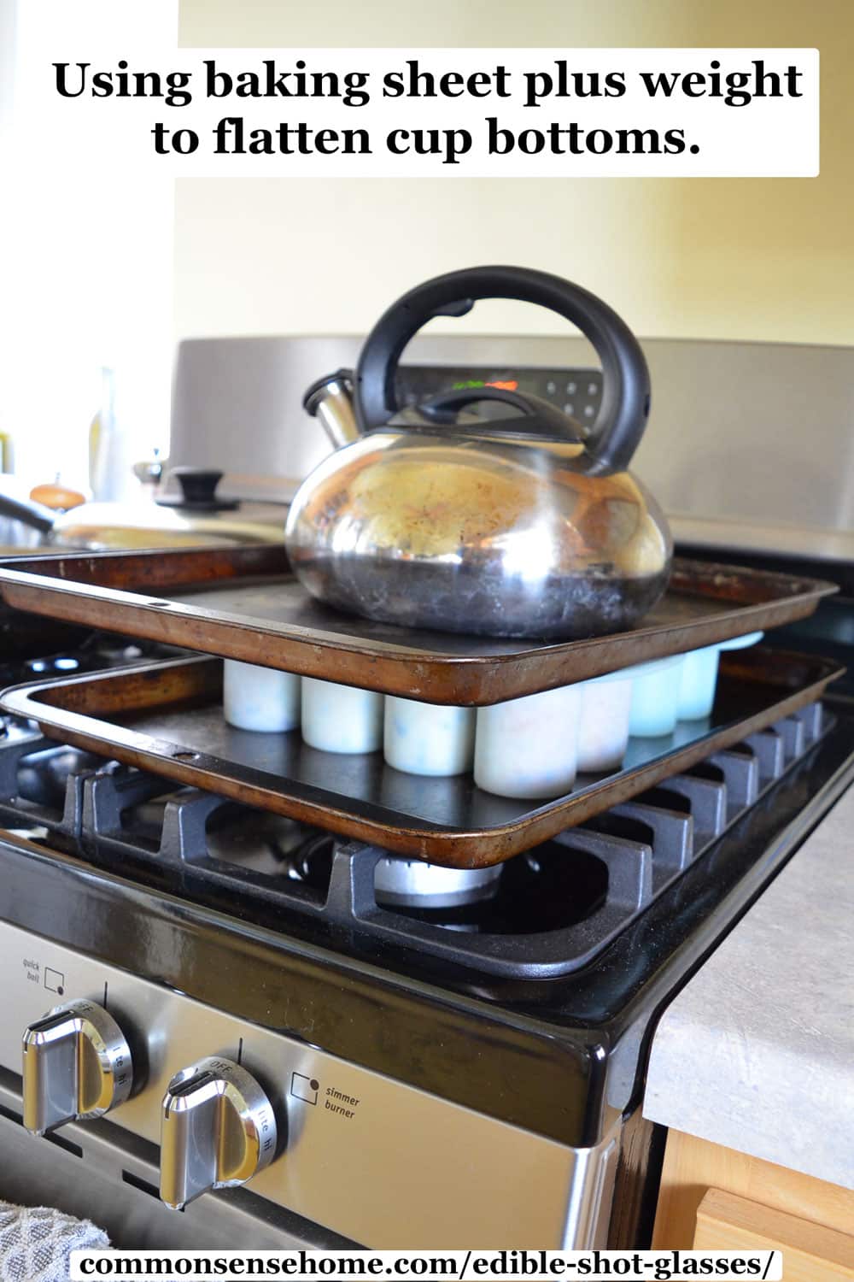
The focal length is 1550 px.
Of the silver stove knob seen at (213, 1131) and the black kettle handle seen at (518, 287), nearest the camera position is the silver stove knob.
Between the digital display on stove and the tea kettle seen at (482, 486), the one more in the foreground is the tea kettle.
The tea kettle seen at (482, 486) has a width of 7.5 in.
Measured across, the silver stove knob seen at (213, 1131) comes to 2.1 in.
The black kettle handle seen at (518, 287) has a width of 5.8 in.
